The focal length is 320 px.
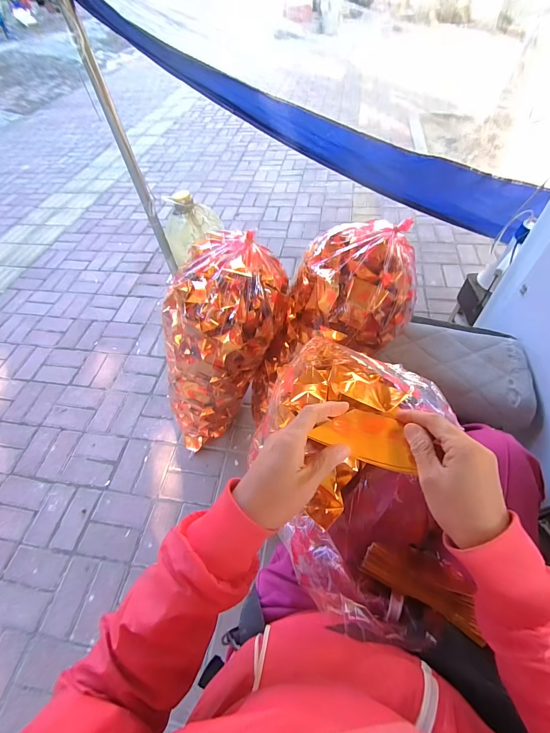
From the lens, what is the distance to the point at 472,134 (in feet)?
6.697

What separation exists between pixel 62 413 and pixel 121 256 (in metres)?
0.890

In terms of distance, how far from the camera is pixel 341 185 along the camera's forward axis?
1918mm

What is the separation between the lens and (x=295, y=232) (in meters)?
1.766

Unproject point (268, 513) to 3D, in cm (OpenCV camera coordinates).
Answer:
(-0.6, 12.9, 27.7)

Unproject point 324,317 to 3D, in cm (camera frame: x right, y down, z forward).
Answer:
(10.7, -10.6, 67.9)

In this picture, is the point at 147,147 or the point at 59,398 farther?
the point at 147,147

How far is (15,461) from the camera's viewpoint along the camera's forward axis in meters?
1.284

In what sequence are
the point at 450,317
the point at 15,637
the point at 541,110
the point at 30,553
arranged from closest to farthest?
1. the point at 15,637
2. the point at 30,553
3. the point at 450,317
4. the point at 541,110

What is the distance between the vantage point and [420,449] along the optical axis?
301 millimetres

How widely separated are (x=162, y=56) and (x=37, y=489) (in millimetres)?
1507

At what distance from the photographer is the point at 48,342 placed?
1.534 meters

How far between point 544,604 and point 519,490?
22.9 centimetres

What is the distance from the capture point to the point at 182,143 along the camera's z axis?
220.6cm

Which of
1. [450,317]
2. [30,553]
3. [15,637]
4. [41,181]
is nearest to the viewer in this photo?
[15,637]

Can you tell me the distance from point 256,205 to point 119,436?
59.18 inches

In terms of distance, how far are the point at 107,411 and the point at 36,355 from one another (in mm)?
518

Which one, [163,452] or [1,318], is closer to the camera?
[163,452]

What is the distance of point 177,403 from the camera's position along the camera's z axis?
1.065 m

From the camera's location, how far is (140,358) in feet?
4.759

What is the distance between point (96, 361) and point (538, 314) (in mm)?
1629

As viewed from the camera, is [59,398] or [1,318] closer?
[59,398]

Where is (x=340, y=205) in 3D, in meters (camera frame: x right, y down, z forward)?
(0.386, -0.946, 1.850)
